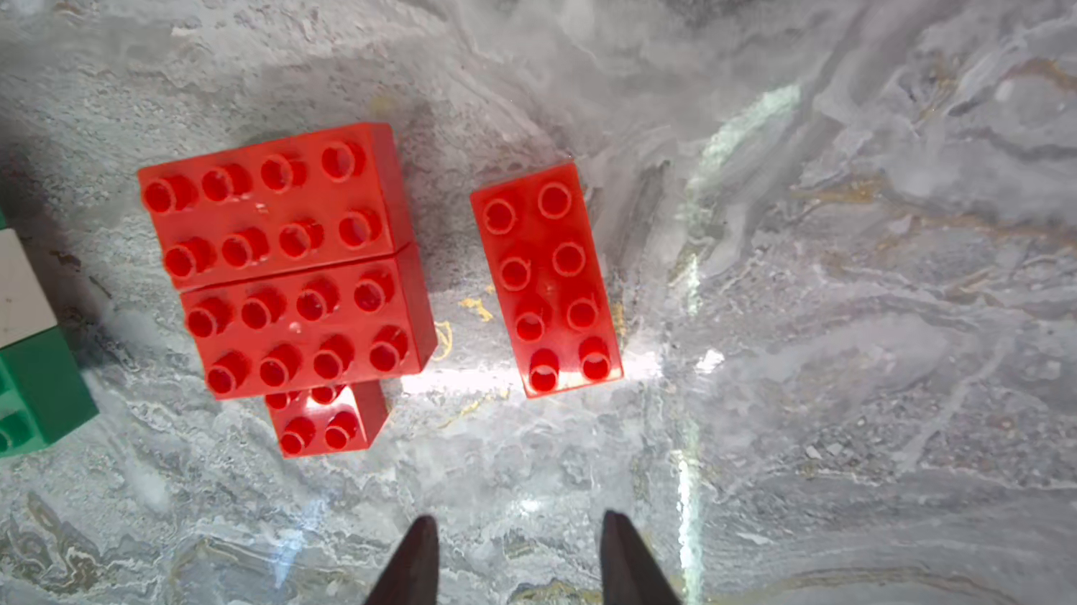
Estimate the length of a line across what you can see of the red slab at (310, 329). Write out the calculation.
True span ≈ 2.9 cm
Endpoints: (299, 273), (322, 385)
Span in the image = √((322 − 299)² + (385 − 273)²) = 114 px
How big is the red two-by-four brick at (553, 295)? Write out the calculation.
True span ≈ 6.2 cm
Endpoints: (521, 177), (579, 386)
Span in the image = √((579 − 521)² + (386 − 177)²) = 217 px
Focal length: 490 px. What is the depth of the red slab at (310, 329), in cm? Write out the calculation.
Distance = focal length × true span ÷ span in the image = 490 × 2.9 ÷ 114 = 12.5 cm
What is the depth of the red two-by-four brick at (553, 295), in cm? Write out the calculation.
Distance = focal length × true span ÷ span in the image = 490 × 6.2 ÷ 217 = 14.0 cm
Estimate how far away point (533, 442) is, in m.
0.180
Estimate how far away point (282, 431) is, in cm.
16.1
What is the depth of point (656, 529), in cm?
18.4
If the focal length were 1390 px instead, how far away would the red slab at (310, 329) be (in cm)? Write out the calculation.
Distance = focal length × true span ÷ span in the image = 1390 × 2.9 ÷ 114 = 35.4 cm
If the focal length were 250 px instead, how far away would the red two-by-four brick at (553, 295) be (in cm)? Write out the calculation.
Distance = focal length × true span ÷ span in the image = 250 × 6.2 ÷ 217 = 7.1 cm
